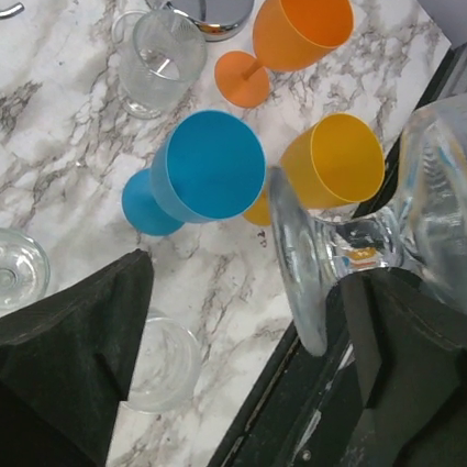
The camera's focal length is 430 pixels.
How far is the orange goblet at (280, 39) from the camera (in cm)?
42.4
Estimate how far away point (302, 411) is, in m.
0.507
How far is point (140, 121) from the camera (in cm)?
47.2
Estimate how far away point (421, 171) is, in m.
0.106
